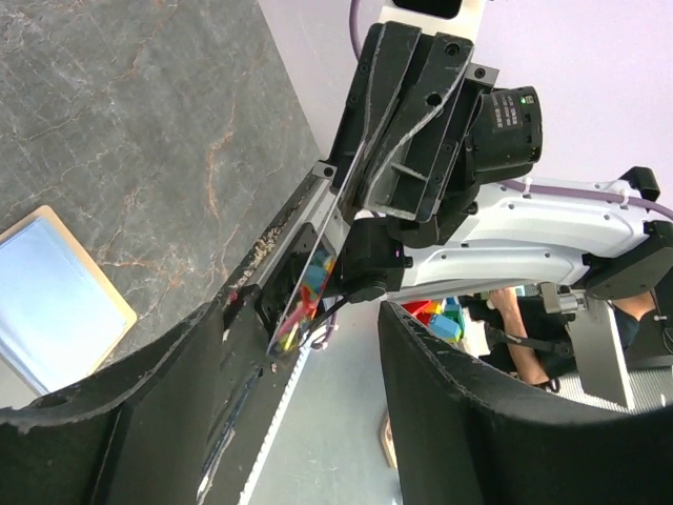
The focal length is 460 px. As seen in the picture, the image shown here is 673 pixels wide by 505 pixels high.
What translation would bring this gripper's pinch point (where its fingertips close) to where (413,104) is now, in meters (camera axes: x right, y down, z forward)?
(0.051, -0.094, 0.086)

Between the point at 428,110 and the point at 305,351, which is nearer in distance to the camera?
the point at 428,110

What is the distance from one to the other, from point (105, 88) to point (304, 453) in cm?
42.7

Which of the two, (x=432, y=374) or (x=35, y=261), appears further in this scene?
(x=35, y=261)

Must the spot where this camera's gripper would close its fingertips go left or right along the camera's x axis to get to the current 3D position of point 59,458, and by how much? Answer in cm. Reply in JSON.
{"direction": "left", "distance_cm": 1.8}

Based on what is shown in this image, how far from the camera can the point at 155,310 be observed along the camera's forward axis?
1.185ft

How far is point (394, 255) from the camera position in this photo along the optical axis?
490 mm

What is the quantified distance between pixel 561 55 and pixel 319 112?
0.357 m

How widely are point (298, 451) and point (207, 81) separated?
0.427m

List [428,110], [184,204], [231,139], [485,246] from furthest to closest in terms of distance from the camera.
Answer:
[231,139]
[485,246]
[184,204]
[428,110]

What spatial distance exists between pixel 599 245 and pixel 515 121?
199 millimetres

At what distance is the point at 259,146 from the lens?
1.898 ft

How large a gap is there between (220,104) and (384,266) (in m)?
0.261

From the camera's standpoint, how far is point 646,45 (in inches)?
24.42

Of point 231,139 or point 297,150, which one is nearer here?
point 231,139

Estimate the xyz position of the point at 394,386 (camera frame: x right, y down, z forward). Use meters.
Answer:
(0.015, 0.036, 0.123)

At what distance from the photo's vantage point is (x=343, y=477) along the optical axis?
0.596 meters

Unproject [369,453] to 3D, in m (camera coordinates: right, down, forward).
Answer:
(0.049, 0.304, 0.688)

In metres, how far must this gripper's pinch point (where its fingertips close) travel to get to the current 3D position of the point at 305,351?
0.432

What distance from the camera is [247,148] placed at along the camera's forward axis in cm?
55.0

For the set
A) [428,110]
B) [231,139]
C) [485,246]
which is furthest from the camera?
[231,139]

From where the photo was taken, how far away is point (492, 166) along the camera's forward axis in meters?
0.347

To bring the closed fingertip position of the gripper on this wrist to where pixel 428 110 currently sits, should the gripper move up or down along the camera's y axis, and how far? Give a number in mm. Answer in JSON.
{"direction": "up", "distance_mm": 91}

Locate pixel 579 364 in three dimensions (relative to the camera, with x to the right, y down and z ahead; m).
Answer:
(0.586, 0.271, 1.135)

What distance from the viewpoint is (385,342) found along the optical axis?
5.39 inches

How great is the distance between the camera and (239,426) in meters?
0.422

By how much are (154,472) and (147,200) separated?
33.7 cm
